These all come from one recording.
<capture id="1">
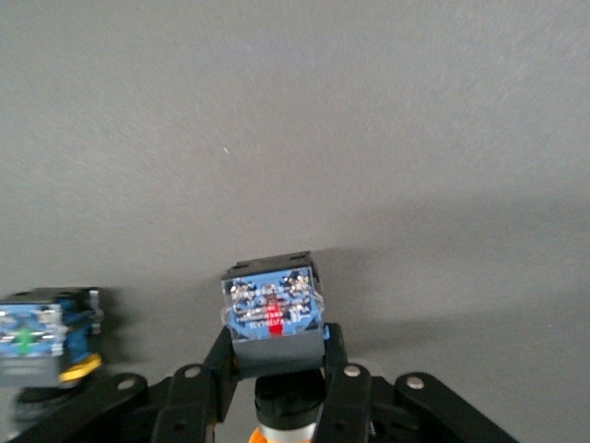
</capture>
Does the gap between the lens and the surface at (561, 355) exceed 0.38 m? No
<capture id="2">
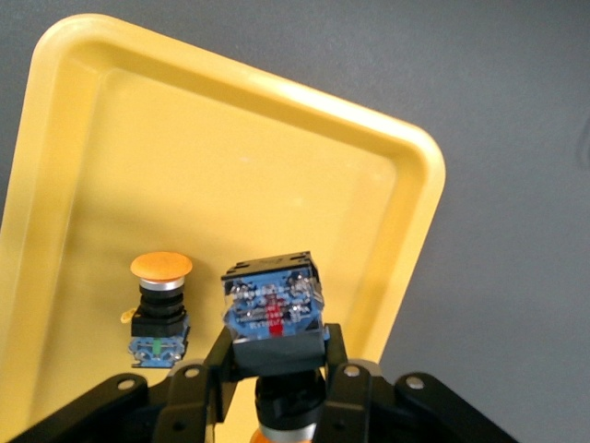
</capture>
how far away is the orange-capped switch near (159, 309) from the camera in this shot 0.237 m
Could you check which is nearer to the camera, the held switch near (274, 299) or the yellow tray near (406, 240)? The held switch
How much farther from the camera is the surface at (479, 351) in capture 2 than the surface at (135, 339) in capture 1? 0.128 m
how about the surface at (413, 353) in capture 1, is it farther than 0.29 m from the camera No
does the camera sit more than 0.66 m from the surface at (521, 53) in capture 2 No
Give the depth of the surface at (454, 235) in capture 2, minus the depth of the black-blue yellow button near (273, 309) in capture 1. 0.154 m
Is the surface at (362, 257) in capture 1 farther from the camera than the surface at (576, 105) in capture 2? No
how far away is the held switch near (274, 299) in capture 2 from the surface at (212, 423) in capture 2 0.046 m
